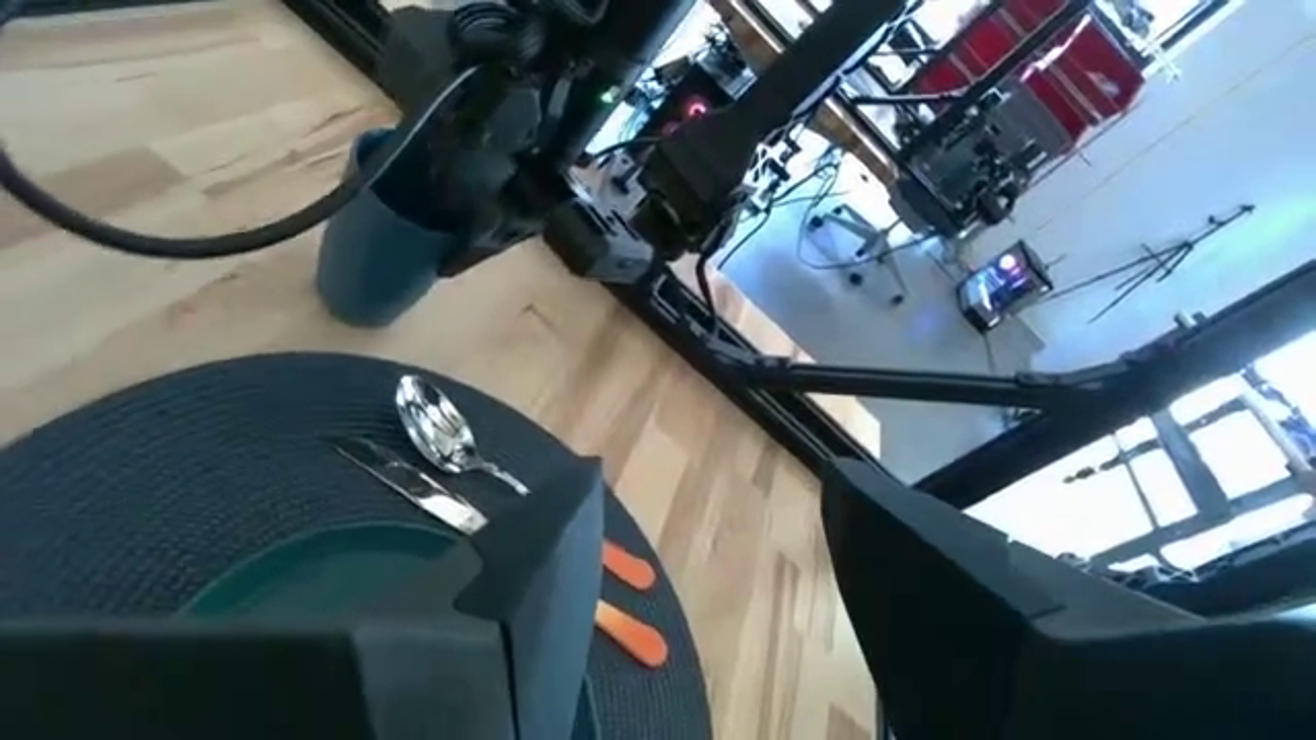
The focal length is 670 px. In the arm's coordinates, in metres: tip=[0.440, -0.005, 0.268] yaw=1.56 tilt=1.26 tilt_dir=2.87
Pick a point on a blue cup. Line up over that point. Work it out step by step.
Blue cup: at (385, 247)
Going straight down, the gripper lands: below the picture
Error right in the picture ≈ -0.063 m
Error up in the picture ≈ 0.243 m
Picture right, in the arm's axes = (cos(yaw), sin(yaw)) = (cos(1.56), sin(1.56)) = (0.011, 1.000)
Picture up, in the arm's axes = (-sin(yaw), cos(yaw)) = (-1.000, 0.011)
Move = error right * picture right + error up * picture up = -0.063 * (0.011, 1.000) + 0.243 * (-1.000, 0.011) = (-0.244, -0.060) m
New position = tip + move = (0.440, -0.005) + (-0.244, -0.060) = (0.196, -0.065) m
Length of the move = sqrt((-0.244)^2 + (-0.060)^2) = 0.251 m
Lined up to begin with (within 0.02 m)? 0.251 >= 0.02, so no
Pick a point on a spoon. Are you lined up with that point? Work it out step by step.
Spoon: at (436, 424)
Going straight down, the gripper lands: below the picture
Error right in the picture ≈ 0.006 m
Error up in the picture ≈ 0.187 m
Picture right, in the arm's axes = (cos(yaw), sin(yaw)) = (cos(1.56), sin(1.56)) = (0.011, 1.000)
Picture up, in the arm's axes = (-sin(yaw), cos(yaw)) = (-1.000, 0.011)
Move = error right * picture right + error up * picture up = 0.006 * (0.011, 1.000) + 0.187 * (-1.000, 0.011) = (-0.187, 0.008) m
New position = tip + move = (0.440, -0.005) + (-0.187, 0.008) = (0.253, 0.003) m
Length of the move = sqrt((-0.187)^2 + 0.008^2) = 0.187 m
Lined up (within 0.02 m)? 0.187 >= 0.02, so no
